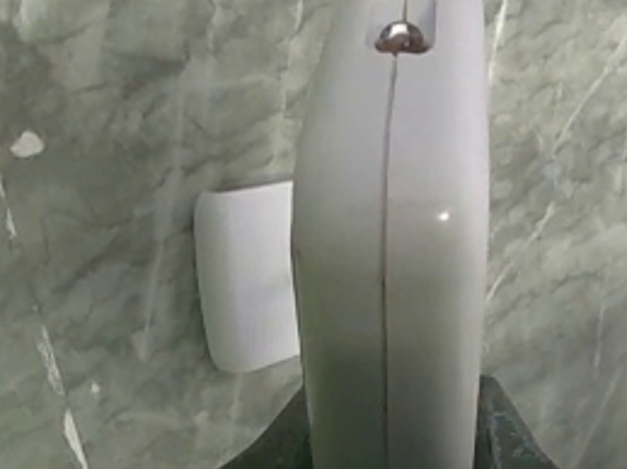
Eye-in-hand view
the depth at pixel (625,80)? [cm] 33.9 cm
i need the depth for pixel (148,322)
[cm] 24.9 cm
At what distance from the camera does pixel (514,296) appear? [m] 0.322 m
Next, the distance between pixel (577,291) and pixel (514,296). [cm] 3.3 cm
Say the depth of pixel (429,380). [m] 0.086 m
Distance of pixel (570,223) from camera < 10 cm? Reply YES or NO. NO
